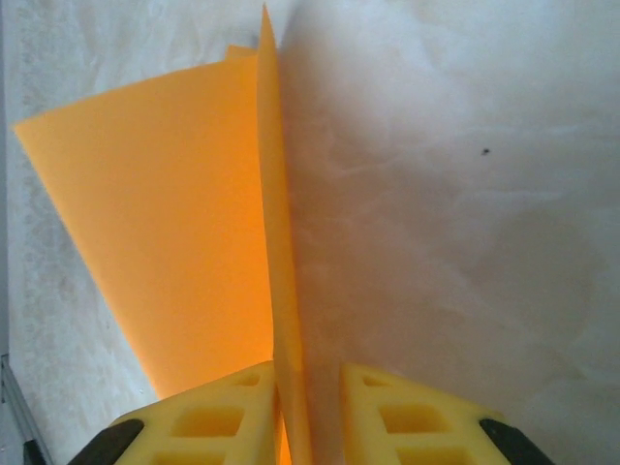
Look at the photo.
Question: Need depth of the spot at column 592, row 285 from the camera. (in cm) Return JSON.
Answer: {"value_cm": 7.0}

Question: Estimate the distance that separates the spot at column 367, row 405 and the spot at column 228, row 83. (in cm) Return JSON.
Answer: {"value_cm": 9.8}

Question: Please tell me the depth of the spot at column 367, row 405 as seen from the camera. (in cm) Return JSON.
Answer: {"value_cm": 6.9}

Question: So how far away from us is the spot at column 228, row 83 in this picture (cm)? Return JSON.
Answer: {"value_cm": 11.7}

